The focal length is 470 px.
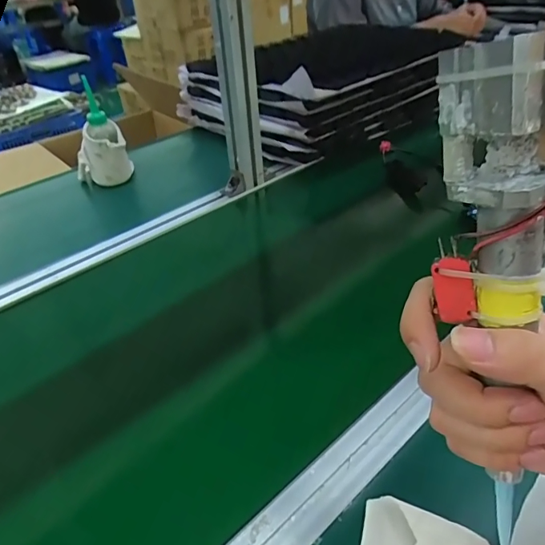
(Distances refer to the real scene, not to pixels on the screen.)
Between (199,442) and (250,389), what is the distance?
12.1cm

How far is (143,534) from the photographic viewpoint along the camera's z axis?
0.727 meters

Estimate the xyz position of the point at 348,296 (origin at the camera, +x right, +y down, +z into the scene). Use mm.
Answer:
(146, 46, 899)

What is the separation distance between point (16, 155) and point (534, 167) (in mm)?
1310

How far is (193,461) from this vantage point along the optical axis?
0.737 meters

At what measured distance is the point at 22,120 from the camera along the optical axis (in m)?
2.161

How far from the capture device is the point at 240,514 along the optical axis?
72.9 cm

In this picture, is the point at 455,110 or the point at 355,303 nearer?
the point at 455,110

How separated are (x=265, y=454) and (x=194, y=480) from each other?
12.1 cm

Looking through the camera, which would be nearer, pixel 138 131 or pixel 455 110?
pixel 455 110

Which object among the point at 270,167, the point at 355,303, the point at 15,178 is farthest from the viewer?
the point at 15,178

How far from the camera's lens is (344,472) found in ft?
1.212

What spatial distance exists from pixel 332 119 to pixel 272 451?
0.552 meters

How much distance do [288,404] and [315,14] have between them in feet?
4.587

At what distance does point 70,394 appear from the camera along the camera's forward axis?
2.378 ft

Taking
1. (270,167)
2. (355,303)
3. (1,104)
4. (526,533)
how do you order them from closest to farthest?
(526,533) → (270,167) → (355,303) → (1,104)

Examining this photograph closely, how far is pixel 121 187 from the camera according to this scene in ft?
2.809

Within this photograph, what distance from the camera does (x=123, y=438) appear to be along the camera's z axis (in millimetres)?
744

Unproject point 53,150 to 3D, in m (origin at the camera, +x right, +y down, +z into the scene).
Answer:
(-0.574, -0.320, 1.219)

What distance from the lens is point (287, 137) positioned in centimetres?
79.3

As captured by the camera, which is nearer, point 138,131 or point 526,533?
point 526,533

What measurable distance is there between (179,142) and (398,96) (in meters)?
0.431

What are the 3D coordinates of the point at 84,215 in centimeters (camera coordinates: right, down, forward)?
(-33.7, -10.3, 83.3)
